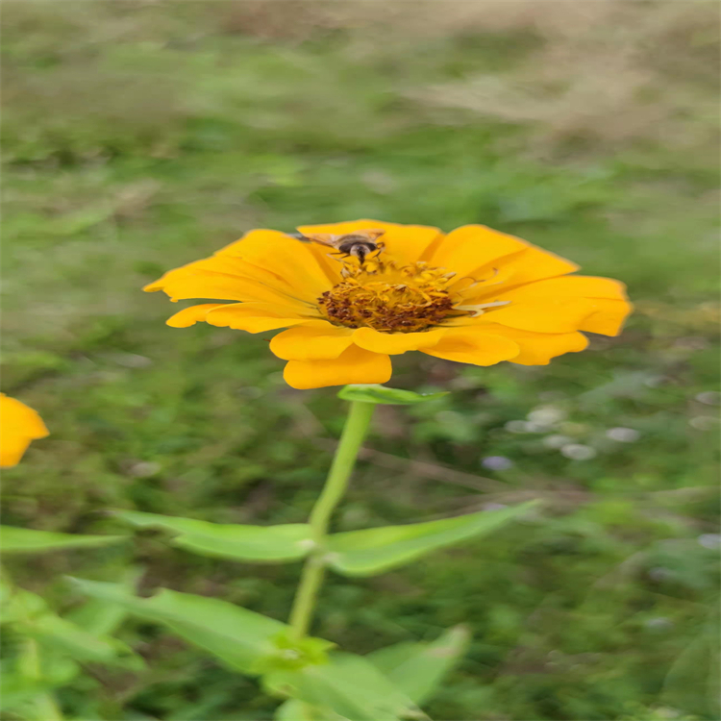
- true distance the bee wing at (316, 238) to the yellow petal at (229, 284): 0.017 m.
- true distance the green leaf at (202, 623) to the green stem at (324, 514): 0.025 m.
- the green stem at (324, 514) depth from viewpoint: 0.156 m.
